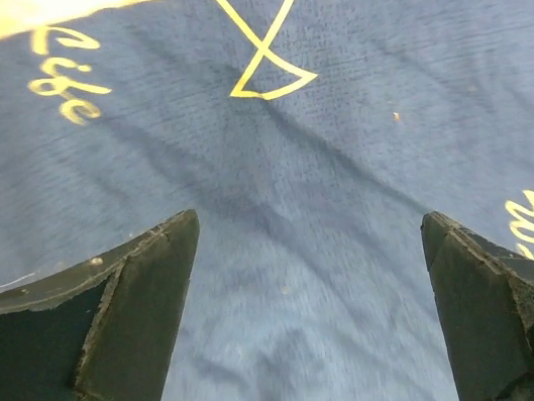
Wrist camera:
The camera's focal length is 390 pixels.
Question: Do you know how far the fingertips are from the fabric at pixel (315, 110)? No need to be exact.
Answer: 3 inches

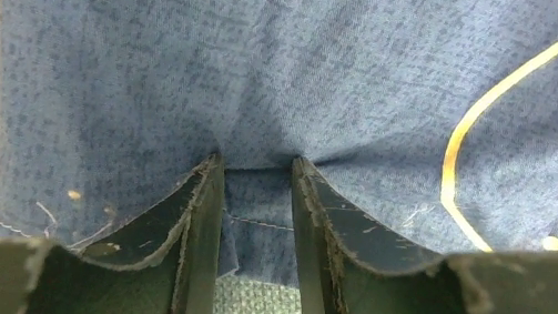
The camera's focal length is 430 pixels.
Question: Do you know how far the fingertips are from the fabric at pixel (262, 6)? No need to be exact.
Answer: 2 inches

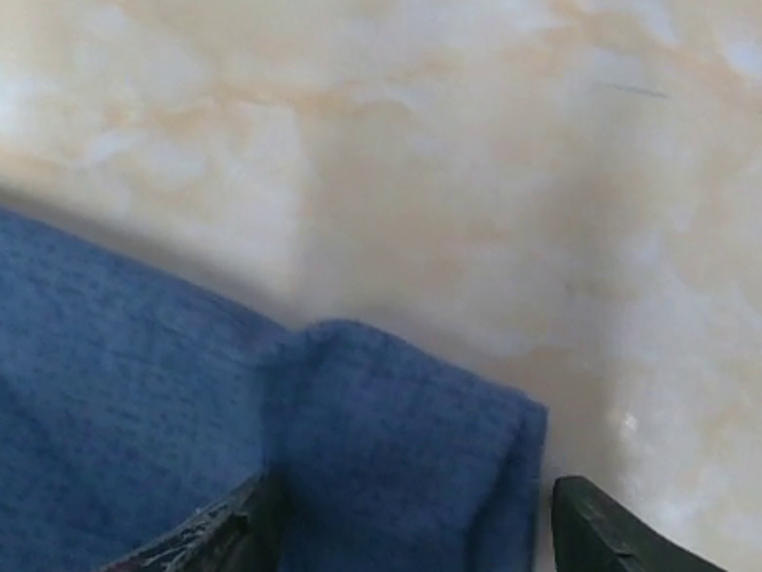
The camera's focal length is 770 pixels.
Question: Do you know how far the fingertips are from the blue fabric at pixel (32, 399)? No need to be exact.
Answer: 3 inches

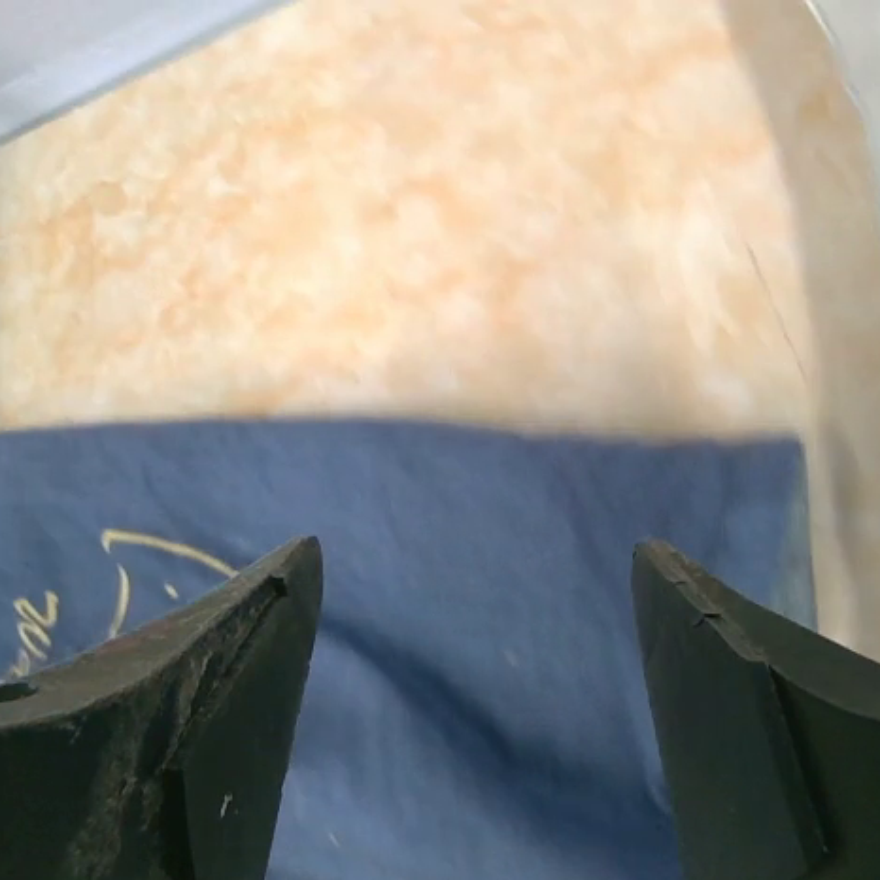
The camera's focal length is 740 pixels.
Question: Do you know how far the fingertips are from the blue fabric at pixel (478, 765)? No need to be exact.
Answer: 6 inches

